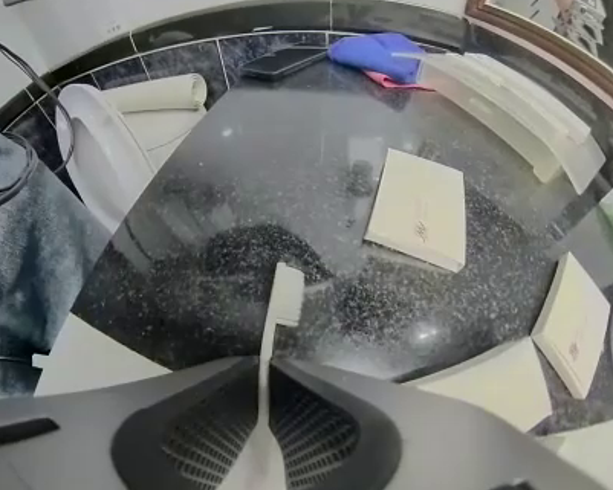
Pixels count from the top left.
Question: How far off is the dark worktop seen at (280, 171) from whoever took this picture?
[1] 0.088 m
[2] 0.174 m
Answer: [2]

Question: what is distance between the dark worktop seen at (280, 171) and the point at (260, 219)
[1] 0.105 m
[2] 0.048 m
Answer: [2]

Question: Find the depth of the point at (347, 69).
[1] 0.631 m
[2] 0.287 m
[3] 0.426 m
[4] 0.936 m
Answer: [2]

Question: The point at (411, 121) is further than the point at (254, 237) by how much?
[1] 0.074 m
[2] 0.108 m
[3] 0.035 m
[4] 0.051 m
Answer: [1]

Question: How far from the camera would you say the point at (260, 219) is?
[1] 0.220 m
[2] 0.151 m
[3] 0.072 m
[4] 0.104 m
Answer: [2]

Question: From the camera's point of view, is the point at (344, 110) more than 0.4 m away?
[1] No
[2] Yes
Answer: [1]

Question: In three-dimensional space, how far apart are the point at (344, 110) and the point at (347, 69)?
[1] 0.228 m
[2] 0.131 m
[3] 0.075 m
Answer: [2]

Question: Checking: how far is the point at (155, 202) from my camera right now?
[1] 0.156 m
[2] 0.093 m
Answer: [1]

